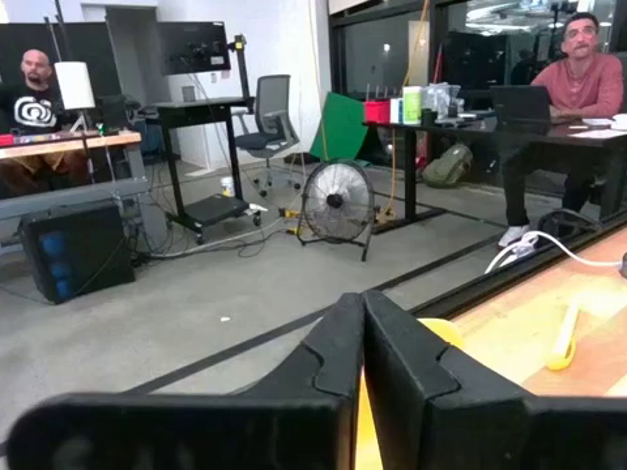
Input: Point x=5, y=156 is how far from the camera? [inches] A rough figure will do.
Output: about 73 inches
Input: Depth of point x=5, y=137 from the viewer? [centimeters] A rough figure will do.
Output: about 196 centimeters
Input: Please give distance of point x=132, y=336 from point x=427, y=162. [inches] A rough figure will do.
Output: about 130 inches
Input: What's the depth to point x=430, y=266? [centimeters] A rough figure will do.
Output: about 245 centimeters
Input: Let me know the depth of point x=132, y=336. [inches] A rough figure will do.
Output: about 78 inches
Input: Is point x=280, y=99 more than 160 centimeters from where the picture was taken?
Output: yes
